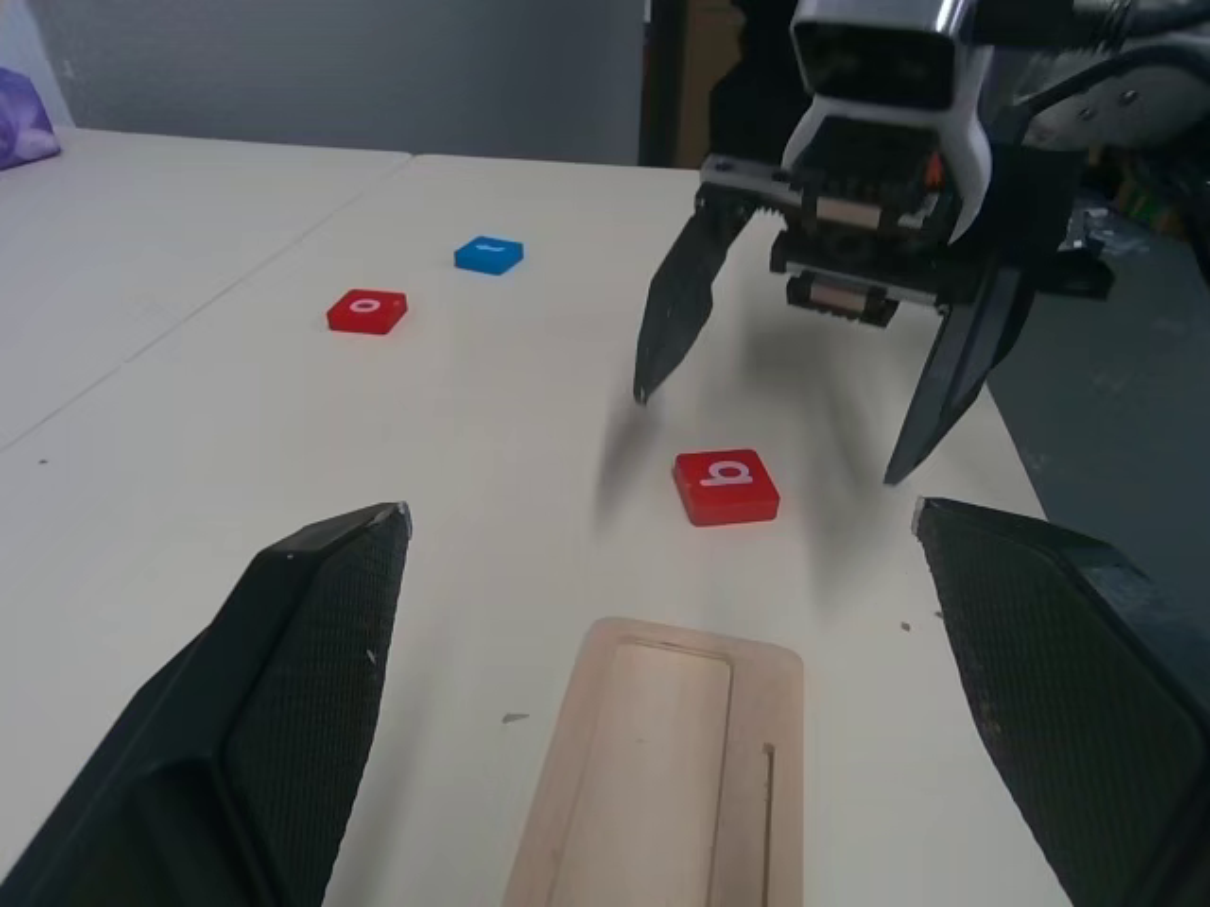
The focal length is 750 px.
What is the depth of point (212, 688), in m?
0.061
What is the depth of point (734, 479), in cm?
27.6
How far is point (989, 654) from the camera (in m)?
0.086
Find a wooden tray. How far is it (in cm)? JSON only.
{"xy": [670, 788], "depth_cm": 18.4}
